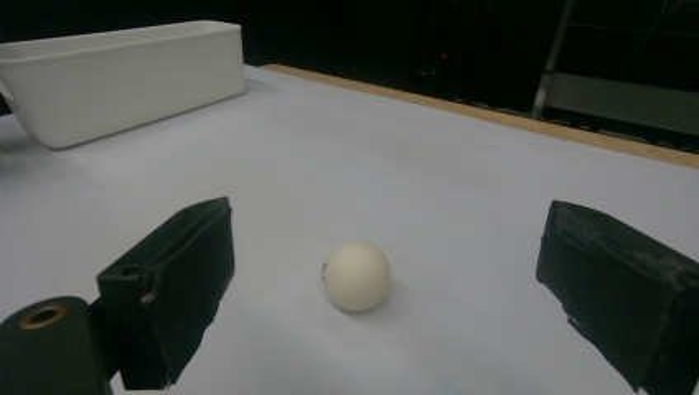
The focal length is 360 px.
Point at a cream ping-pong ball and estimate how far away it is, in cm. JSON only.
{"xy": [355, 267], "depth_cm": 19.5}
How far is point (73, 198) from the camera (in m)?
0.308
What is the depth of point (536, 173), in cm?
34.7
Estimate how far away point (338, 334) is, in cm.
19.8
